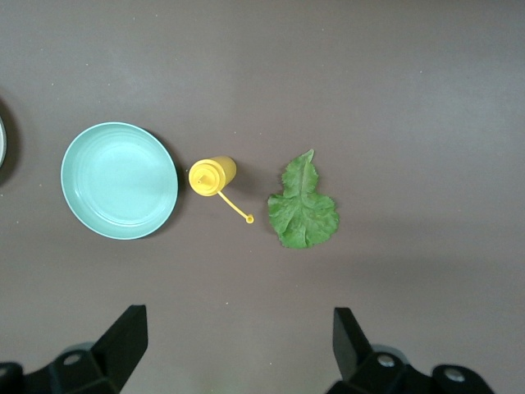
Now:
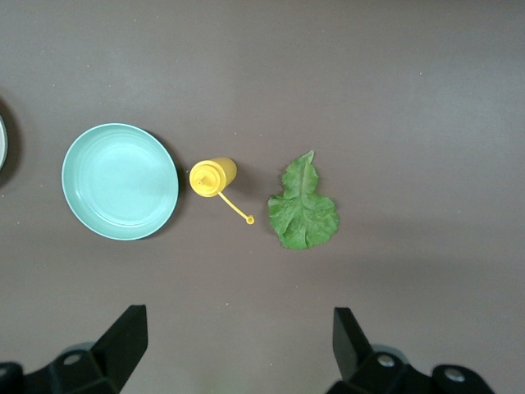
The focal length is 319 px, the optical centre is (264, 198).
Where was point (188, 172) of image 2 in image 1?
[187, 171]
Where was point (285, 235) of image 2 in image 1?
[284, 235]
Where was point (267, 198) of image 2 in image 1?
[266, 197]
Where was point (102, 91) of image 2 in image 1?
[101, 90]
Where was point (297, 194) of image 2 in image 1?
[297, 194]
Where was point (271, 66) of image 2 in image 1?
[271, 65]
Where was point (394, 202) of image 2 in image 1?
[395, 201]
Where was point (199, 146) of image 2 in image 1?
[199, 145]
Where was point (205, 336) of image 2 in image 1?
[205, 336]
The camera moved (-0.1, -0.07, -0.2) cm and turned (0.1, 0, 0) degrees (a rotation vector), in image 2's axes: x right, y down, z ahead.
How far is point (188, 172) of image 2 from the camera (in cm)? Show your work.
In image 1: (187, 171)
Lens distortion: small
Corrected for the turn = (187, 171) rotated by (-0.1, 0, 0) degrees = (187, 172)
Disparity in x = 187 - 188 = -1 px, too small to triangulate
Estimated depth ≈ 55.0 cm
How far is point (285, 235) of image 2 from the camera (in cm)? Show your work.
In image 1: (284, 235)
Lens distortion: small
Corrected for the turn = (284, 235) rotated by (-0.1, 0, 0) degrees = (284, 236)
Disparity in x = 284 - 285 = -1 px, too small to triangulate
Estimated depth ≈ 55.8 cm
